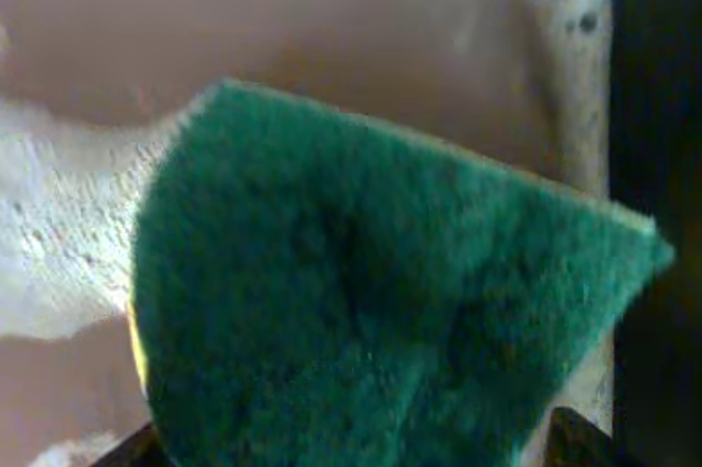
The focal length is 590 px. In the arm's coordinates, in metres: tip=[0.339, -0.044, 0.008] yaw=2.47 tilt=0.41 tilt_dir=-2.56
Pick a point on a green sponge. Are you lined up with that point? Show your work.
Green sponge: at (381, 286)
Where the gripper would land: (365, 443)
Error right in the picture ~ 0.001 m
Error up in the picture ~ 0.028 m
Picture right, in the arm's axes = (cos(yaw), sin(yaw)) = (cos(2.47), sin(2.47)) = (-0.783, 0.622)
Picture up, in the arm's axes = (-sin(yaw), cos(yaw)) = (-0.622, -0.783)
Move = error right * picture right + error up * picture up = 0.001 * (-0.783, 0.622) + 0.028 * (-0.622, -0.783) = (-0.018, -0.021) m
Goal = tip + move = (0.339, -0.044) + (-0.018, -0.021) = (0.321, -0.065) m
Distance to move = sqrt((-0.018)**2 + (-0.021)**2) = 0.028 m
Lined up (within 0.02 m)? 0.028 >= 0.02, so no
